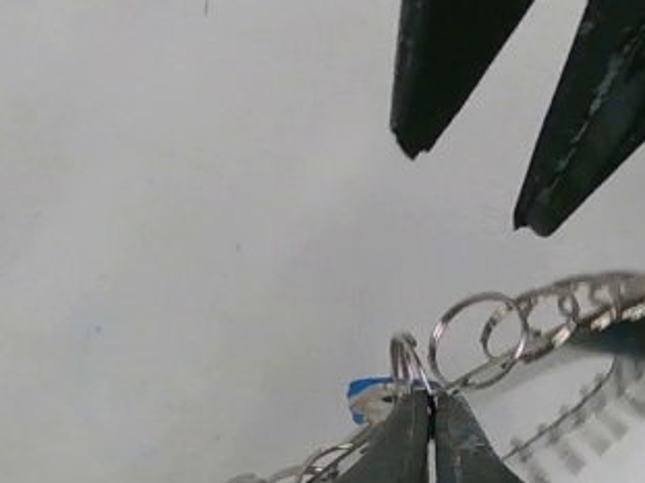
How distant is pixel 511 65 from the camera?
1.584ft

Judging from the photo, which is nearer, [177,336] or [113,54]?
[177,336]

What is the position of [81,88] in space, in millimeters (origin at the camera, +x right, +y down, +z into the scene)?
(-127, -81, 469)

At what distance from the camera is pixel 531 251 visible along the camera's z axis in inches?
16.65

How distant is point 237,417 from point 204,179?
0.430 feet

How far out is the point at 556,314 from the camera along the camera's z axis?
40.7cm

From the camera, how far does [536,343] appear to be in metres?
0.395

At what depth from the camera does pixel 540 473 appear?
367 millimetres

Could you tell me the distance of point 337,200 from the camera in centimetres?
43.7

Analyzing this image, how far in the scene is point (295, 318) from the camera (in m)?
0.404

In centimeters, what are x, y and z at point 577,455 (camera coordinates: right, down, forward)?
(12.2, 10.2, 37.1)

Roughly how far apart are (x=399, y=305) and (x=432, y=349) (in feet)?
0.121

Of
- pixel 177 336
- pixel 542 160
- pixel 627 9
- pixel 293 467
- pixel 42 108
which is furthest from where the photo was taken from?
pixel 42 108

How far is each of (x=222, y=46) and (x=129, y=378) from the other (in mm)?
201

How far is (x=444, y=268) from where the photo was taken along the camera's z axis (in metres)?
0.418

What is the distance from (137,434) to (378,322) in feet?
0.405

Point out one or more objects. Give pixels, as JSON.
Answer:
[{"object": "blue key", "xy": [370, 405]}, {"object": "keyring", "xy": [602, 307]}]

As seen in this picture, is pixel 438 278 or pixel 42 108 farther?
pixel 42 108
